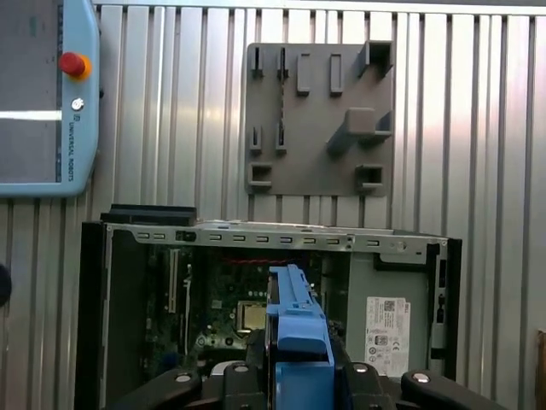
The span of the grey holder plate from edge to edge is 20.0 cm.
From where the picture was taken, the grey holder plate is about 47.9 cm away.
